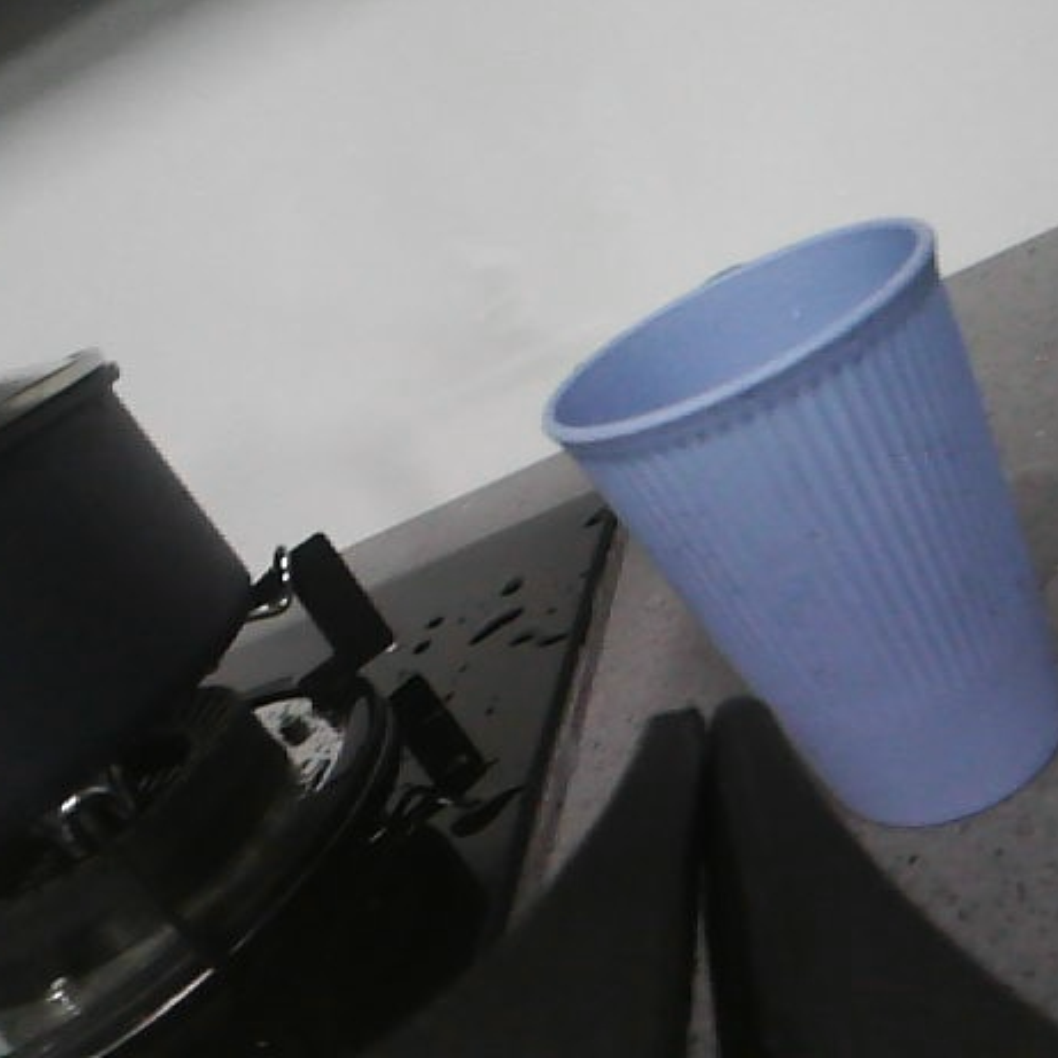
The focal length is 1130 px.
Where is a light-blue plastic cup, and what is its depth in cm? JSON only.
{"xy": [783, 432], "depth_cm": 18.8}
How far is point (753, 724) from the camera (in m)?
0.108
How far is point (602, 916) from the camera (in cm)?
7.3
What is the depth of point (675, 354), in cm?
25.9
